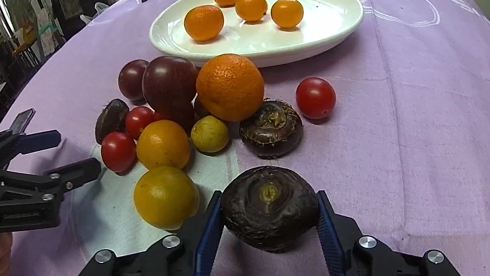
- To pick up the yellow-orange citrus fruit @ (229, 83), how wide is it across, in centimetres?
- Probably around 4 cm.
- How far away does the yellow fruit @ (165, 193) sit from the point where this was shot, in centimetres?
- 11 cm or so.
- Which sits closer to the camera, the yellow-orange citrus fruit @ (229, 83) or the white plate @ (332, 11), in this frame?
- I'd say the yellow-orange citrus fruit.
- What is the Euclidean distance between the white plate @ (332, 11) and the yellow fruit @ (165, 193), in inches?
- Best guess: 11 in.
